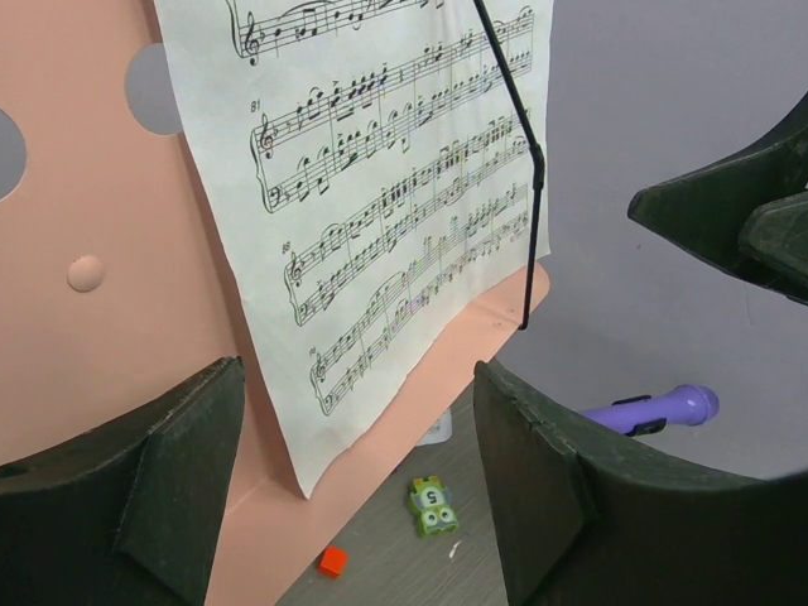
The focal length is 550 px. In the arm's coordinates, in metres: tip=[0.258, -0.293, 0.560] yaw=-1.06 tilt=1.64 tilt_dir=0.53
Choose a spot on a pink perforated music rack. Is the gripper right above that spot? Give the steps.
Pink perforated music rack: pixel (29, 308)
Where the gripper would land: (306, 483)
Offset right in the image ≈ -0.075 m
Offset up in the image ≈ -0.013 m, after correcting for the viewing angle (in raw pixels, the point is above the landing spot)
Image right, in the arm's axes = (cos(yaw), sin(yaw)) = (cos(-1.06), sin(-1.06)) = (0.489, -0.872)
Image up, in the arm's axes = (-sin(yaw), cos(yaw)) = (0.872, 0.489)
Move = offset right × image right + offset up × image up = -0.075 × (0.489, -0.872) + (-0.013) × (0.872, 0.489) = (-0.048, 0.059) m
New position = tip + move = (0.258, -0.293) + (-0.048, 0.059) = (0.210, -0.234) m
Length of the move = √((-0.048)² + 0.059²) = 0.076 m
Lined up (within 0.02 m)? 0.076 ≥ 0.02, so no
